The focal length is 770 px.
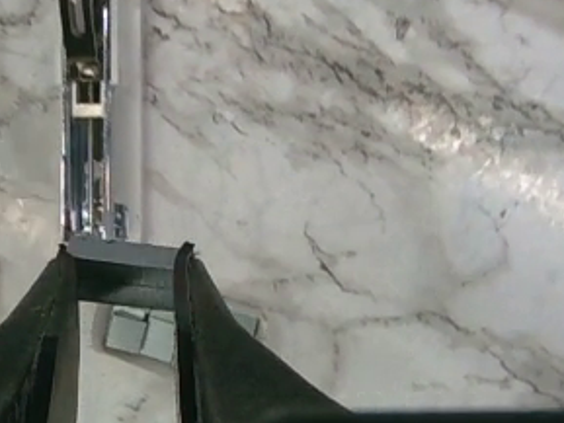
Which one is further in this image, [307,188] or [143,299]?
[307,188]

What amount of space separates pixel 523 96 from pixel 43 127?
0.169 meters

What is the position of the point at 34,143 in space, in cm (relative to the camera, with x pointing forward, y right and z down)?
(27.4, -9.2, -2.5)

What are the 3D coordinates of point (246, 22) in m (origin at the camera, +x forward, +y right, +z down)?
(0.269, -0.013, -0.067)

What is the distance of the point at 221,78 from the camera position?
272mm

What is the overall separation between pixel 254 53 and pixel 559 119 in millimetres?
105

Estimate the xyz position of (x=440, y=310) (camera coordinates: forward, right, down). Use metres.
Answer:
(0.282, 0.054, 0.035)

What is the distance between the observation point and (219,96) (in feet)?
0.894

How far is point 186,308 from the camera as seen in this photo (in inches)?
4.56

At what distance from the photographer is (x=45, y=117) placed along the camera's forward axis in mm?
273

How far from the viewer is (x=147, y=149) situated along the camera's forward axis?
0.275 metres

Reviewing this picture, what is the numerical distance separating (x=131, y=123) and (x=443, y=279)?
0.123 m

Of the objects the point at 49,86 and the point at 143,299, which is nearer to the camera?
the point at 143,299

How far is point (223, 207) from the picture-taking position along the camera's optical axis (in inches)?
10.91

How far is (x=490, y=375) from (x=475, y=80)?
10.3 centimetres

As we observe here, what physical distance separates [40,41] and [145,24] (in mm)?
40

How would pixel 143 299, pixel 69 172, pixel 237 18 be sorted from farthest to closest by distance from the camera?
pixel 237 18
pixel 69 172
pixel 143 299

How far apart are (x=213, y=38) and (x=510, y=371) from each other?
0.513ft

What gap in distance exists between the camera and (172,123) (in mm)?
274

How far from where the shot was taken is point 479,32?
270 millimetres

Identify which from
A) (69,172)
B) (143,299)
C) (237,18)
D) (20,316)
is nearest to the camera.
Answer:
(20,316)

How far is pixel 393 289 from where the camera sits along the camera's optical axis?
28.1 centimetres

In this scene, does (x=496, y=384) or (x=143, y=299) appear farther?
(x=496, y=384)
